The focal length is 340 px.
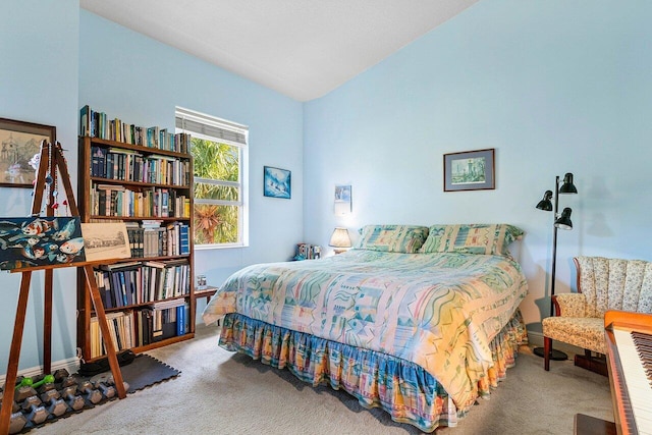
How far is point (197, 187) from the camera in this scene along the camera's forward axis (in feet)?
12.3

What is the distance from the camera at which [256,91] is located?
4.25 m

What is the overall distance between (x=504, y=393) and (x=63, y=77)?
3592 mm

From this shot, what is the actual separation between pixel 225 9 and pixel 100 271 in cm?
237

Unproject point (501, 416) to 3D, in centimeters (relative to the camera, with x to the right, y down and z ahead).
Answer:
(95, 108, 185)

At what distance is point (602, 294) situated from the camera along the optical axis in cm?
256

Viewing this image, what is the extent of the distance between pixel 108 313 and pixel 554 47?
4372 millimetres

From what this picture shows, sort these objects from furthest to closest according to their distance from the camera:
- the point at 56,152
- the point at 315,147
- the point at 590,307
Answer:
the point at 315,147 → the point at 590,307 → the point at 56,152

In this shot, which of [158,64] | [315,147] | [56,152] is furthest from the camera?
[315,147]

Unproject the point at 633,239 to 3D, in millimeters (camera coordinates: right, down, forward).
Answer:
(2427, 177, 2688)

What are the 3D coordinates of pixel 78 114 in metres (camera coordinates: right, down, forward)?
(-1.93, -0.80, 2.65)

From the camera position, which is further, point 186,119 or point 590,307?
point 186,119

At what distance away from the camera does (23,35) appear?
220 cm

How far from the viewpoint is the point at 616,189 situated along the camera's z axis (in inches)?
108

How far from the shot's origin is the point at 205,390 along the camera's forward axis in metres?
2.14

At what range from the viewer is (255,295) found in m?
2.45

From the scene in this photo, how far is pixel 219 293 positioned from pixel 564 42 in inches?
143

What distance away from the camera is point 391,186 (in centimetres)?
405

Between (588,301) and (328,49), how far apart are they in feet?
11.0

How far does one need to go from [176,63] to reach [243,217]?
5.86 ft

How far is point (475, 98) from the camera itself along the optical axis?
3.46 m

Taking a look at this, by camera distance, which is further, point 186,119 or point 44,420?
point 186,119

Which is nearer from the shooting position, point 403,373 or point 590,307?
point 403,373
